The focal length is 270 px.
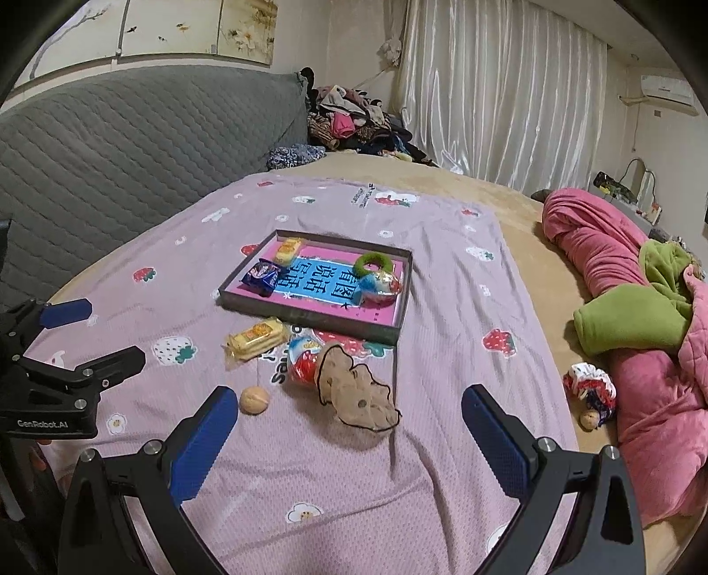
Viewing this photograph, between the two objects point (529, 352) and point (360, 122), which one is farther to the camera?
point (360, 122)

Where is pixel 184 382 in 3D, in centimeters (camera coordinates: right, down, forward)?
(-22.1, 9.7, 30.2)

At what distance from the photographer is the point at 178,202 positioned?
76.4cm

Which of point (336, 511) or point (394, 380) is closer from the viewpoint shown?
point (336, 511)

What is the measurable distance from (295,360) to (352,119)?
1.938 metres

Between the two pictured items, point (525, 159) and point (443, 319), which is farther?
point (525, 159)

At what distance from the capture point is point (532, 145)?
1854 mm

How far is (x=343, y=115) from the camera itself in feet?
5.150

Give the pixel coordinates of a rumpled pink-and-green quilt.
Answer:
[642, 319]

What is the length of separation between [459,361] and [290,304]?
0.260m

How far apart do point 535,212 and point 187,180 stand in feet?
5.011

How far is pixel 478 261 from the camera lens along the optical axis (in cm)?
57.8

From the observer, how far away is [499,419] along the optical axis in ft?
0.265

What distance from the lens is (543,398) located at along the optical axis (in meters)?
0.305

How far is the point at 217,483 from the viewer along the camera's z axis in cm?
20.9

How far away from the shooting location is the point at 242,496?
204 mm

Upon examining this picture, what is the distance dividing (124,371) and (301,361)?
7.64 inches

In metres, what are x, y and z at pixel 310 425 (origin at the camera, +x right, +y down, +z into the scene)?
(-0.045, 0.127, 0.277)
